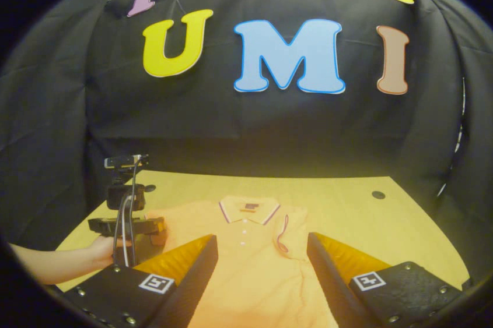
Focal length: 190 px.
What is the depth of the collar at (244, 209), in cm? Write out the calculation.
True span ≈ 15.4 cm
Edges: (221, 209), (275, 211)
Apparent span = √((275 − 221)² + (211 − 209)²) = 54 px
Depth = focal length × true span ÷ apparent span = 190 × 15.4 ÷ 54 = 54.2 cm
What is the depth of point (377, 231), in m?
0.398
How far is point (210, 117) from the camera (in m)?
0.604
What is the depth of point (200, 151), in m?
0.659
